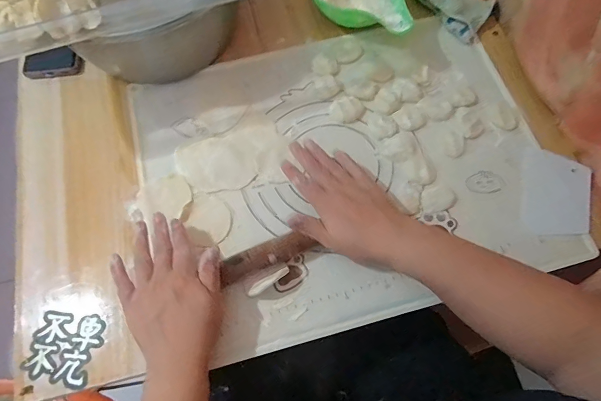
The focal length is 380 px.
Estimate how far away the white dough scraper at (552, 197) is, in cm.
46.7
